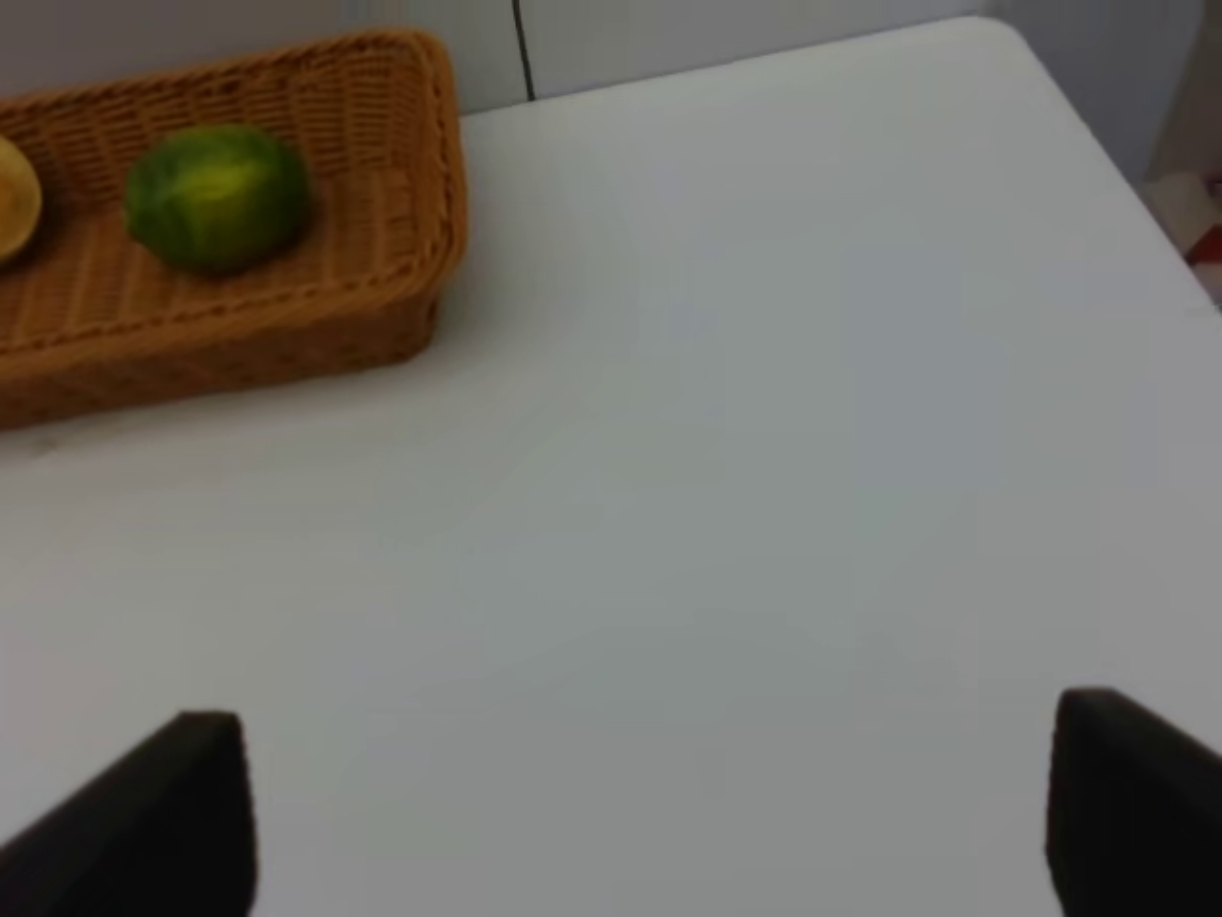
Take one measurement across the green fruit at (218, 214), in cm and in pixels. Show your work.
Physical size ≈ 6.6 cm
Opposite edges: (211, 126), (223, 272)
Size in pixels = √((223 - 211)² + (272 - 126)²) = 146 px
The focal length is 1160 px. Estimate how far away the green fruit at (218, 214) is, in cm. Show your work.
Distance = focal length · physical size / size in pixels = 1160 · 6.6 / 146 = 52.4 cm
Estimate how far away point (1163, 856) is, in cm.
9.6
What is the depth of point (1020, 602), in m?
0.420
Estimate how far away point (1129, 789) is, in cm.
10.1
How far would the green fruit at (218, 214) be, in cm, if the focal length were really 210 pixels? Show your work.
Distance = focal length · physical size / size in pixels = 210 · 6.6 / 146 = 9.5 cm
